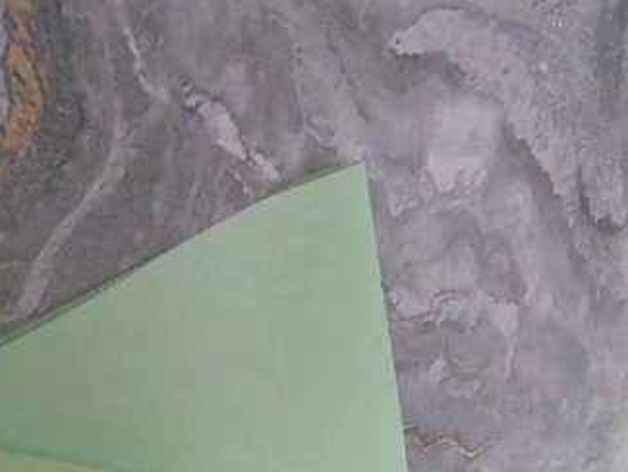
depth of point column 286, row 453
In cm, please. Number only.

9.6

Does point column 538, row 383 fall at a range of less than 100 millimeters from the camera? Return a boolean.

False

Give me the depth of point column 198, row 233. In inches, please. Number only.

3.2

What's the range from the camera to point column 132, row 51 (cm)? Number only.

7.1

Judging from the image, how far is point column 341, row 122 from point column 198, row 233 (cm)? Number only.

2.8

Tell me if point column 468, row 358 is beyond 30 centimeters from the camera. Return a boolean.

False

